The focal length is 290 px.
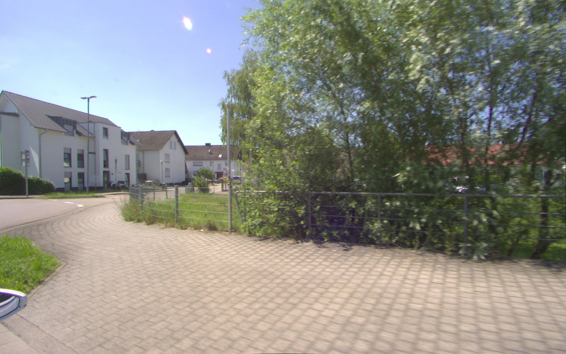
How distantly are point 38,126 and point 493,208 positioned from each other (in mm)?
39095

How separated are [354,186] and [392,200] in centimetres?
88

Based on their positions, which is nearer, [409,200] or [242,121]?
[409,200]

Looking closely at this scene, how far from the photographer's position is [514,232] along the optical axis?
4.84 m

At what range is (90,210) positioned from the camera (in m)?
13.5

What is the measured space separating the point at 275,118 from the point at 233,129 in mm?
19587

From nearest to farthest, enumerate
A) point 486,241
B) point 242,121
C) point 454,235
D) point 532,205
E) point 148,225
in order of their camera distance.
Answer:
1. point 532,205
2. point 486,241
3. point 454,235
4. point 148,225
5. point 242,121

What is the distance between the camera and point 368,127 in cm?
583

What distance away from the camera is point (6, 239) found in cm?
603

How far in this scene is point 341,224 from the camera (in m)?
6.88

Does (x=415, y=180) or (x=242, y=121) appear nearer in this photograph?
(x=415, y=180)

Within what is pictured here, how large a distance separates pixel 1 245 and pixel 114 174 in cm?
3948

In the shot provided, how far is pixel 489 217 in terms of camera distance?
17.3ft

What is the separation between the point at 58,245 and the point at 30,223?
4750 mm

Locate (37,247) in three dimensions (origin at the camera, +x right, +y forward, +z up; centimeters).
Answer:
(-490, 576, -124)

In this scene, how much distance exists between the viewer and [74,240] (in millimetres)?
6595

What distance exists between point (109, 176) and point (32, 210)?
29.7 metres

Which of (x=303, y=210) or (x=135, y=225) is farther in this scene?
(x=135, y=225)

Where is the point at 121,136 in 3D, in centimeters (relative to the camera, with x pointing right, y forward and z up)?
(-2349, 4192, 638)

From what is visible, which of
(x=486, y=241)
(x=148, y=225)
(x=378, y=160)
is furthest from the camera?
(x=148, y=225)

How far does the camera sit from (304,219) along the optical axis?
6874 mm

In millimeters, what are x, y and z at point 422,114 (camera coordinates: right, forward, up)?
(2638, 5479, 1233)

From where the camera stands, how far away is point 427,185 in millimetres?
5321
